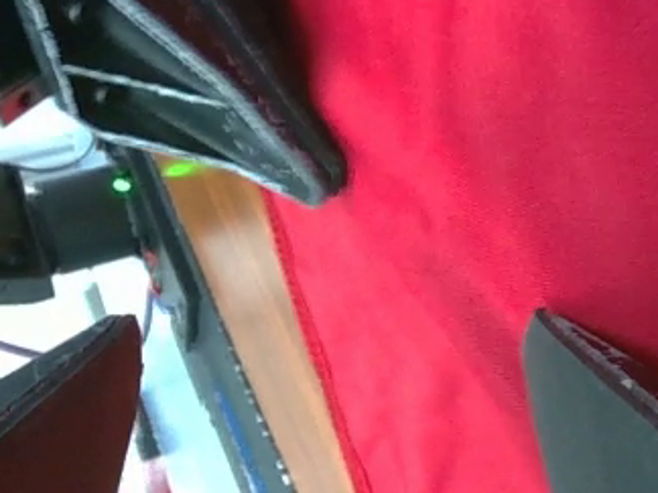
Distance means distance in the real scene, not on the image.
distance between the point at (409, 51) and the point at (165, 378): 57.3 centimeters
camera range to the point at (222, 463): 53.8 centimeters
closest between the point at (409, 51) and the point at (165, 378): the point at (409, 51)
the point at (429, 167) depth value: 17.3 centimeters
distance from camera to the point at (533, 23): 13.0 centimeters
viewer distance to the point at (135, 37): 20.9 centimeters
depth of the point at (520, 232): 14.9 centimeters
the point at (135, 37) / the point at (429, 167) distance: 8.9 centimeters
